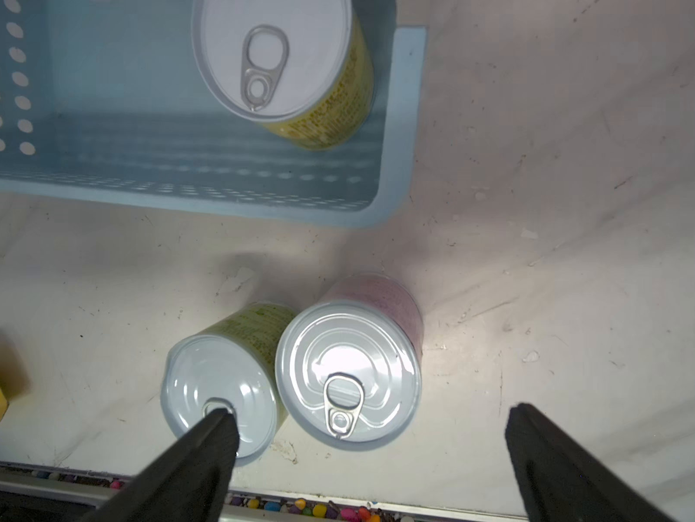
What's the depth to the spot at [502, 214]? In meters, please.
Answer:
0.171 m
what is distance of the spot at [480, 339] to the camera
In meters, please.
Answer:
0.187 m
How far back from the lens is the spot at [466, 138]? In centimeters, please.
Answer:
17.0 cm
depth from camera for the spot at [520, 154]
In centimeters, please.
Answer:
16.3 cm
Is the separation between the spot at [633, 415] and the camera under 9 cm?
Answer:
no
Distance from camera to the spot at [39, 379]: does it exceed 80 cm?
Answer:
no
